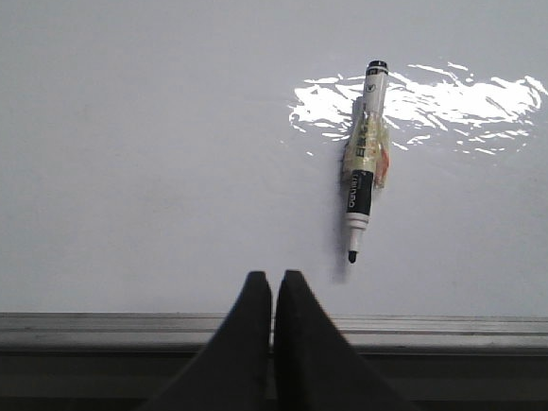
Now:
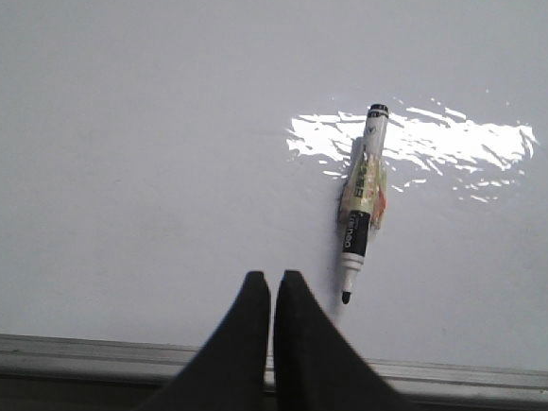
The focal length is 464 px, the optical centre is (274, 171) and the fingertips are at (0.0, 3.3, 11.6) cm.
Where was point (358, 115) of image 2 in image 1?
[357, 76]
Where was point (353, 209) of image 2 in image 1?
[355, 168]
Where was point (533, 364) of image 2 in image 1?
[547, 310]
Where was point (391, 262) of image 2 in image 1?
[397, 219]
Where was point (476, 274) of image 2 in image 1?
[484, 226]
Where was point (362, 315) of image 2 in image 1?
[370, 272]
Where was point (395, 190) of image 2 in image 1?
[398, 148]
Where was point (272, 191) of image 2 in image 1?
[273, 157]
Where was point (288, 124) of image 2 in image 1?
[286, 90]
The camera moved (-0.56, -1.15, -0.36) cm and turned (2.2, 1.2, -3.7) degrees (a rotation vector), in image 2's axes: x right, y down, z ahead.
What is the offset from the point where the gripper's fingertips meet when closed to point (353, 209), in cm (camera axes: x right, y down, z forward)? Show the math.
Match in image 1: (355, 168)
Lens distortion: small
Without the rotation = (355, 168) rotated by (-2.2, -1.2, 3.7) degrees = (345, 191)
Parallax in y = 191 - 209 = -18 px
Pixels from centre = 191 - 171 = 20 px
Depth = (focal length * move down - pixels from centre * move ahead) / parallax = (464 * (-1.15) - 20 * (-0.36)) / (-18) = (-533.6 - (-7.2)) / (-18) = -526.4 / (-18) = 29.2 cm
Right of the camera = (x - centre x) * depth / focal length = (353 - 274) * 29.2 / 464 = 5.0 cm
Down from the camera = (y - centre y) * depth / focal length = (209 - 171) * 29.2 / 464 = 2.4 cm
From the fingertips = (right, down, depth) - fingertips = (5.0, 2.4, 29.2) - (0.0, 3.3, 11.6) = (5.0, -0.9, 17.6) cm
Between the fingers? no
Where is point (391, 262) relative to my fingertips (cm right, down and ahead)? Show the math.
Match in image 1: (397, 219)
Lens distortion: small, but the point shifts too little to triangulate reliably
Estimated depth ~ 31.1 cm
Right of the camera = (x - centre x) * depth / focal length = (391 - 274) * 31.1 / 464 = 7.8 cm
Down from the camera = (y - centre y) * depth / focal length = (262 - 171) * 31.1 / 464 = 6.1 cm
From the fingertips = (right, down, depth) - fingertips = (7.8, 6.1, 31.1) - (0.0, 3.3, 11.6) = (7.8, 2.8, 19.5) cm
Between the fingers? no
